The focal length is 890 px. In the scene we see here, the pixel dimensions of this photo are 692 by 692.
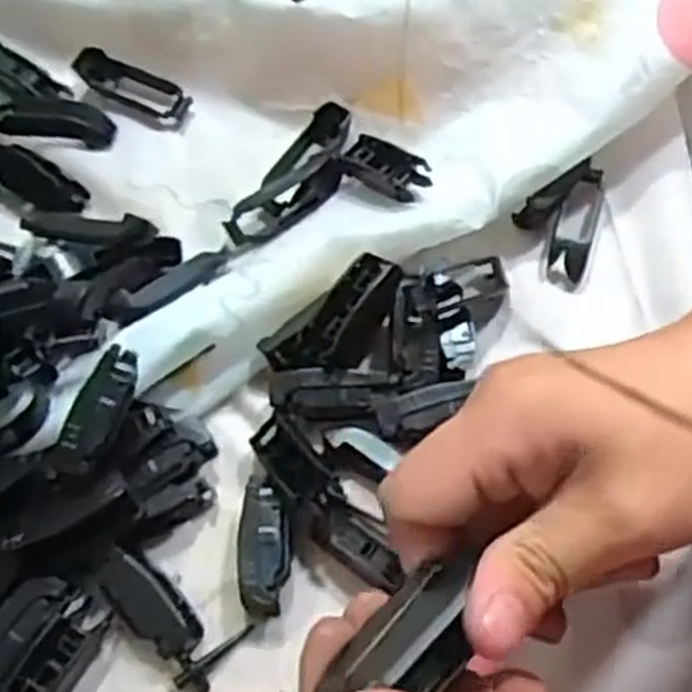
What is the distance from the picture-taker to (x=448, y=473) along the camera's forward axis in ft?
0.711

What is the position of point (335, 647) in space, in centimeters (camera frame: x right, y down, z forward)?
(-0.2, 7.4, 21.5)

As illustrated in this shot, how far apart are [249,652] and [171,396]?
4.03 inches

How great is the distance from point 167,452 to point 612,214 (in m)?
0.208

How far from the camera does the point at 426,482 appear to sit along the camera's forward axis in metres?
0.219

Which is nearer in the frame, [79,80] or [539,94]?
[539,94]

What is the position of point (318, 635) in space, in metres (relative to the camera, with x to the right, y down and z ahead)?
(-0.007, 0.072, 0.219)

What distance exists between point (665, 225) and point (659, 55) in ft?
0.228

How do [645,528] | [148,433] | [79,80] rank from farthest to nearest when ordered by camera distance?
[79,80] > [148,433] > [645,528]

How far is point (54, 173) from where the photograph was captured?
0.403 metres

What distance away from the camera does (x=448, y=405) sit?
13.01 inches

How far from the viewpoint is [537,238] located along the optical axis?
373mm

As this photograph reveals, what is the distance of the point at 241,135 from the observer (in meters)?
0.412

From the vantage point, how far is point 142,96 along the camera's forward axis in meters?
0.424

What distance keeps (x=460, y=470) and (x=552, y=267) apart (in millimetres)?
171

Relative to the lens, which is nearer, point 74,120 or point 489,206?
point 489,206

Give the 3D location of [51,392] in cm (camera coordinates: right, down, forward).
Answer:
(-11.0, 1.8, 34.4)

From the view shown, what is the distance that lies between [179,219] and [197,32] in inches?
3.37

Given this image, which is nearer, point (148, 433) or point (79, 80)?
point (148, 433)

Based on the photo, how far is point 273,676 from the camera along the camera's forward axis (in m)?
0.316

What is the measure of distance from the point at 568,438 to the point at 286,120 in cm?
24.6

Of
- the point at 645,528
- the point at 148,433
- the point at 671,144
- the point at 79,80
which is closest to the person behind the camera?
the point at 645,528

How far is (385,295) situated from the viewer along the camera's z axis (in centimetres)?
35.7
